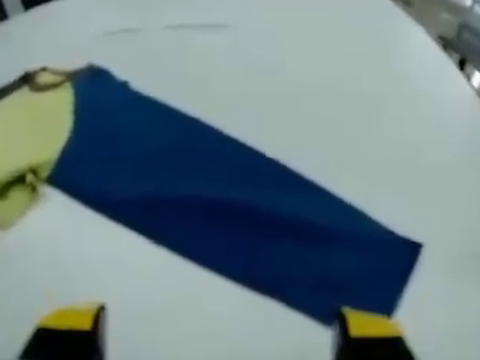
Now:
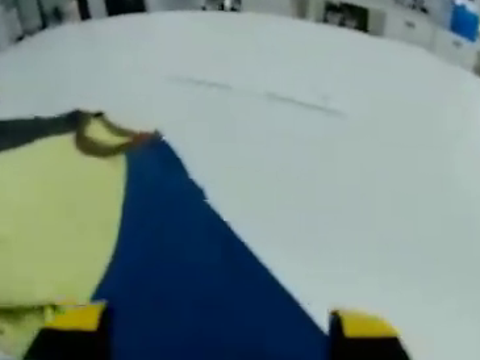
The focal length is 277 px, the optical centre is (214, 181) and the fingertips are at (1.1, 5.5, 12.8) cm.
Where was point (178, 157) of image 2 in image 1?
[114, 75]
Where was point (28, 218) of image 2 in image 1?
[3, 141]
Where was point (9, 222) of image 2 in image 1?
out of view
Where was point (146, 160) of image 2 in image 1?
[88, 81]
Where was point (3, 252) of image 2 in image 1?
out of view
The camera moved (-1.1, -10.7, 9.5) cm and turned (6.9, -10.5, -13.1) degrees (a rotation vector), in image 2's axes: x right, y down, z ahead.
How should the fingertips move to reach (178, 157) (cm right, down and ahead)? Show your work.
In image 1: (114, 75)
Lens distortion: too large to triangulate
Estimated depth ~ 27.7 cm
Right of the camera = (x - centre x) * depth / focal length = (178 - 214) * 27.7 / 277 = -3.6 cm
Down from the camera = (y - centre y) * depth / focal length = (157 - 181) * 27.7 / 277 = -2.4 cm
From the fingertips = (right, down, depth) - fingertips = (-3.6, -2.4, 27.7) - (1.1, 5.5, 12.8) = (-4.7, -7.9, 14.9) cm
Between the fingers? no
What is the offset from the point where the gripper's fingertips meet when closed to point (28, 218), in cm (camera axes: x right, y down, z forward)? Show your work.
In image 1: (3, 141)
Lens distortion: too large to triangulate
Estimated depth ~ 23.0 cm
Right of the camera ~ -18.7 cm
Down from the camera ~ 3.7 cm
From the fingertips = (right, down, depth) - fingertips = (-18.7, 3.7, 23.0) - (1.1, 5.5, 12.8) = (-19.8, -1.8, 10.2) cm
Between the fingers? no
